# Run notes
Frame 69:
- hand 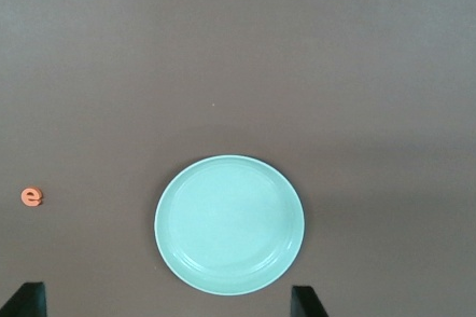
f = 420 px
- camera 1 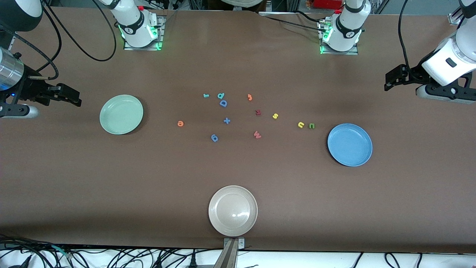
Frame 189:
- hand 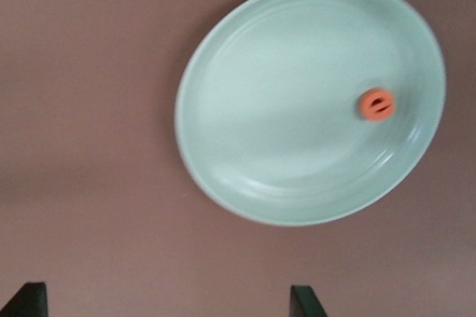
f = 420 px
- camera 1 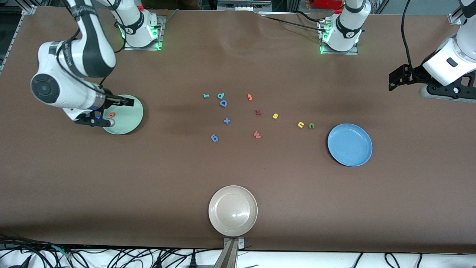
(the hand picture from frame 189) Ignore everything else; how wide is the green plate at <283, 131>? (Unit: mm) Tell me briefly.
For the green plate at <283, 131>, the width is 198 mm.
